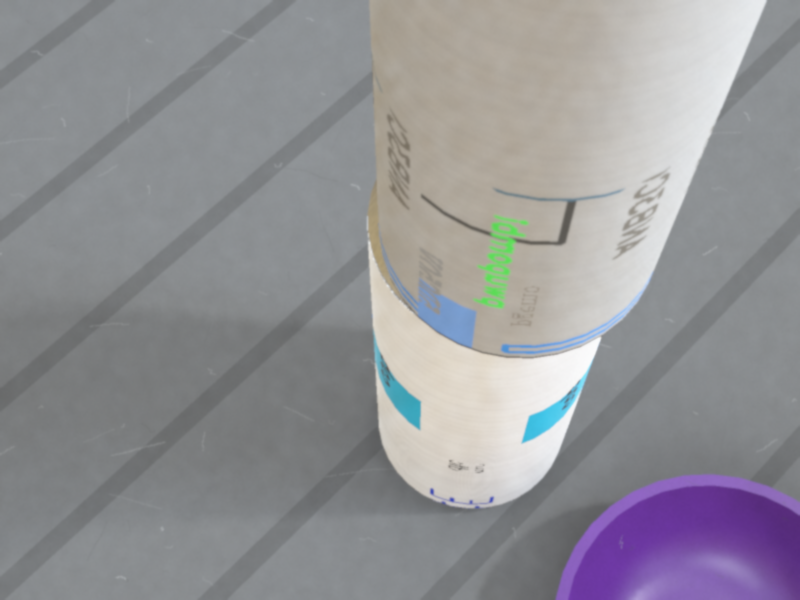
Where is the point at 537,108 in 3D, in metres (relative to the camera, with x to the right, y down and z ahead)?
(0.017, -0.024, 0.160)

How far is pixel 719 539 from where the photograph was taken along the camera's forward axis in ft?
1.158

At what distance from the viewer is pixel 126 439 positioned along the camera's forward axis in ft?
1.231

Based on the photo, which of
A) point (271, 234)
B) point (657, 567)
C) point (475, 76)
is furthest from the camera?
point (271, 234)

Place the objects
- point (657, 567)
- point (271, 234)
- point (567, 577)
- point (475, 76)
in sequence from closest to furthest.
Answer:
point (475, 76)
point (567, 577)
point (657, 567)
point (271, 234)

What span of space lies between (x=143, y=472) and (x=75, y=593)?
3.8 centimetres

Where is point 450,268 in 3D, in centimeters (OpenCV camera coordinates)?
(0.8, -0.5, 21.1)

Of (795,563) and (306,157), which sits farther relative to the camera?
(306,157)

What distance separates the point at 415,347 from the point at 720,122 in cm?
19.3

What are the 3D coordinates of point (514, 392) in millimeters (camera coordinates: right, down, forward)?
(24, 20, 274)

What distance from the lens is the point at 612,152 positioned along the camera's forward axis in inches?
6.67

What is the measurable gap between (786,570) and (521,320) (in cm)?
16.8

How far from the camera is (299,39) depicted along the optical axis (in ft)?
1.412

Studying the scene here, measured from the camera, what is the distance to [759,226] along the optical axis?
40.2 cm

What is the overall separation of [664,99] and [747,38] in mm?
15

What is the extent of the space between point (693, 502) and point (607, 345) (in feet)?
0.194

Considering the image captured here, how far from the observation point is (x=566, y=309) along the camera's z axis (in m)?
0.217

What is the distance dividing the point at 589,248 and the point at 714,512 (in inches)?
6.91

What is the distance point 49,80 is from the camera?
0.424 meters

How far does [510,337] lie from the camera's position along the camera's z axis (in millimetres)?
228

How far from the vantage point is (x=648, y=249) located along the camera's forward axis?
21.1 centimetres

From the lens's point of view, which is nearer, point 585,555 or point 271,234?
point 585,555

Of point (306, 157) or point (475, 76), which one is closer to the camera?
point (475, 76)
